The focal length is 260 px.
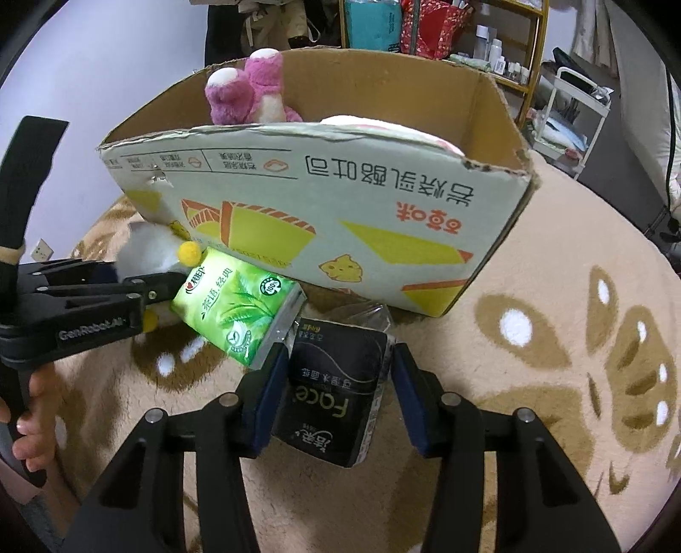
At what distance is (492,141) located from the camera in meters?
0.106

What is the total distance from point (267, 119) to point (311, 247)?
110mm

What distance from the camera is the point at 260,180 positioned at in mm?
95

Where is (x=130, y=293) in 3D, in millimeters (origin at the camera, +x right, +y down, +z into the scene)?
(-111, 6, 107)

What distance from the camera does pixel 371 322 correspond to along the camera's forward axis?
0.492 feet

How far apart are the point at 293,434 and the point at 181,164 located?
135 millimetres

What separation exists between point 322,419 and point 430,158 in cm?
10.7

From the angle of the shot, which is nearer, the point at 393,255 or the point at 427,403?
the point at 427,403

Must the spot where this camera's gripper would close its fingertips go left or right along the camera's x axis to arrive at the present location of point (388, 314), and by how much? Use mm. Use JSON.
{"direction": "right", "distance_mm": 28}

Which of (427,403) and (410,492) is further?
(410,492)

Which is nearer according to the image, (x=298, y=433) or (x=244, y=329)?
(x=298, y=433)

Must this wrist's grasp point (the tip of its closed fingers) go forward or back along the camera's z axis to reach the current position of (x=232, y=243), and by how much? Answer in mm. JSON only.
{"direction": "forward", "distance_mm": 23}

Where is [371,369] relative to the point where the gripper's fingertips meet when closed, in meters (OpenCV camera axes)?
(0.012, 0.000, -0.024)

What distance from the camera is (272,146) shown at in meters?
0.078

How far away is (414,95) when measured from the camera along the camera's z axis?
157 millimetres

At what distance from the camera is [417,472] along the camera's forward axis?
0.111 m

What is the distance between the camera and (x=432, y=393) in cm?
7.8

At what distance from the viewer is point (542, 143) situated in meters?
0.530

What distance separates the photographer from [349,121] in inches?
4.24

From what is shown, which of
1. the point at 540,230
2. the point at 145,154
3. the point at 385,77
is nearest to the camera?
the point at 145,154

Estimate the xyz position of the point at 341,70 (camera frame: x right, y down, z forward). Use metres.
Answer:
(0.001, -0.166, 0.156)

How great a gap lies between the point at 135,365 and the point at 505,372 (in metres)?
0.259

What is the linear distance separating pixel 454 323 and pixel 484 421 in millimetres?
96

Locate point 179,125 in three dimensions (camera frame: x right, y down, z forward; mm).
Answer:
(-142, -141, 171)

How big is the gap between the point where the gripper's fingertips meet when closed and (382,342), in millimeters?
30

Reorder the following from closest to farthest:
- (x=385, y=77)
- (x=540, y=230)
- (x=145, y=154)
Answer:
(x=145, y=154) < (x=385, y=77) < (x=540, y=230)

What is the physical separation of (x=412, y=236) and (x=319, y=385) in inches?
2.91
